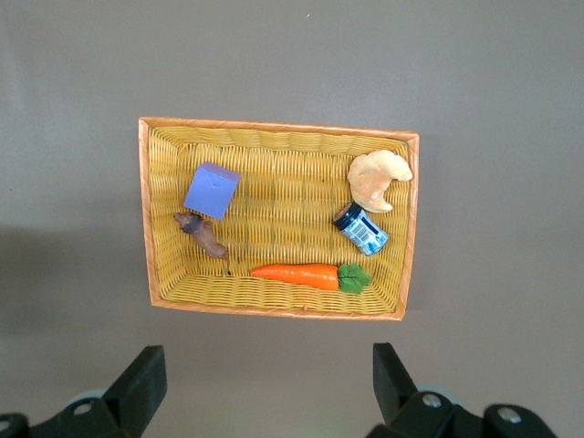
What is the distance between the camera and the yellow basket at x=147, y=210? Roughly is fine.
around 507 mm

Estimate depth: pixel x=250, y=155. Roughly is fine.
around 554 mm

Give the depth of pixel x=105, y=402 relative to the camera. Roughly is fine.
around 111 mm

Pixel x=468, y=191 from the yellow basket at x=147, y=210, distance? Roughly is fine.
around 498 mm

